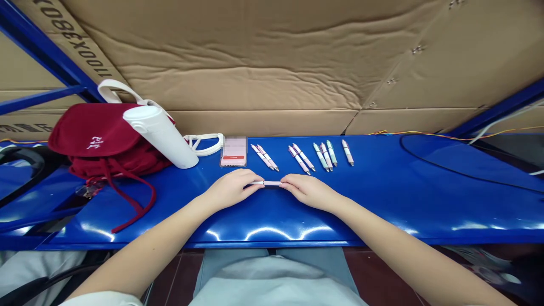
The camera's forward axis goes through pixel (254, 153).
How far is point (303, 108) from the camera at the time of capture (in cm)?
41.0

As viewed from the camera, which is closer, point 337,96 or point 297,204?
point 297,204

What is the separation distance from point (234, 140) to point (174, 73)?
0.274 m

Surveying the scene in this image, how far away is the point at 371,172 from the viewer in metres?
0.362

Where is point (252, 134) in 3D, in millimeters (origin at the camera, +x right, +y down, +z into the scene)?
(-9, -93, 485)

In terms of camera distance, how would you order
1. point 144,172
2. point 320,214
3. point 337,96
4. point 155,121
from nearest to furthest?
1. point 155,121
2. point 320,214
3. point 144,172
4. point 337,96

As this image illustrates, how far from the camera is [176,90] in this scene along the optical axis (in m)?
0.364

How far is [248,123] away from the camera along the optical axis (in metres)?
0.461

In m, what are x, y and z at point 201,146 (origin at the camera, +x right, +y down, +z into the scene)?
(-0.190, -0.034, 0.481)

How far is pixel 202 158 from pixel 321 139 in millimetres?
413

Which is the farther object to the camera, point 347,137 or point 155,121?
point 347,137

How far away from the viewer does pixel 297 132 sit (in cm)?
49.7

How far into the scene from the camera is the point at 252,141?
1.539ft

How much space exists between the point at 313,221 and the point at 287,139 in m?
0.320

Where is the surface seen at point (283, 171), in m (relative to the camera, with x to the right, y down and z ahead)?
(0.078, 0.065, 0.362)

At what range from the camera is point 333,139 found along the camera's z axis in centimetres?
48.2

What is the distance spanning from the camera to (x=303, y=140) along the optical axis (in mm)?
469

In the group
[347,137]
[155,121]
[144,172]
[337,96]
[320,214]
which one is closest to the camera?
[155,121]

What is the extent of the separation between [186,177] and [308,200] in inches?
11.99

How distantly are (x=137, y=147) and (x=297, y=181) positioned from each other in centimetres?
36.2

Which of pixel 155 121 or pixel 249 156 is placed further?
pixel 249 156

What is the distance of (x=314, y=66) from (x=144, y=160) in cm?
50.7

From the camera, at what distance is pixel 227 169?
37.7cm
